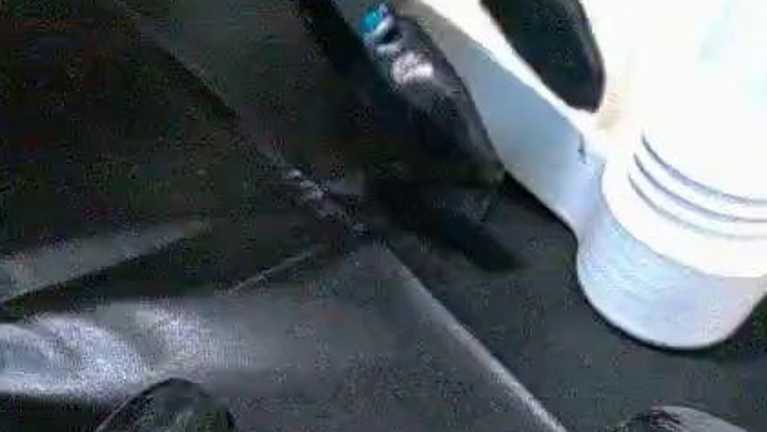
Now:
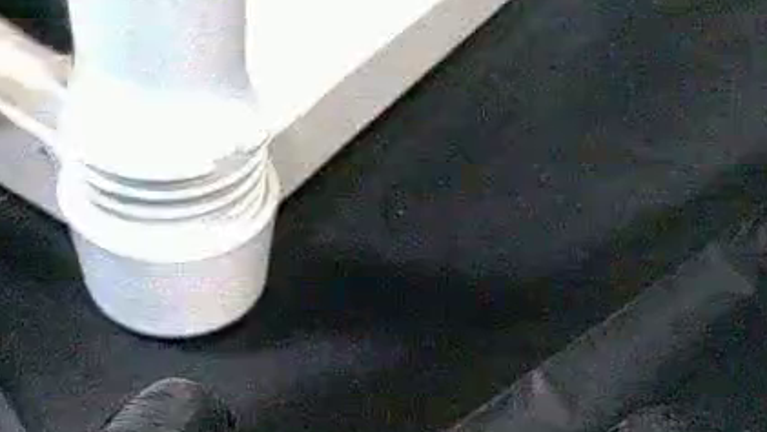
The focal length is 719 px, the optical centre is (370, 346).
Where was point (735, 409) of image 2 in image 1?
out of view
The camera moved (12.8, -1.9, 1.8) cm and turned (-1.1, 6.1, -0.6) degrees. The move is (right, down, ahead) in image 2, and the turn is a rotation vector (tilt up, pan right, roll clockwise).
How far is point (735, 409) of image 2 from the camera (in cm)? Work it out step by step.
Match in image 1: out of view, so can't triangulate
Depth ≈ 22.3 cm
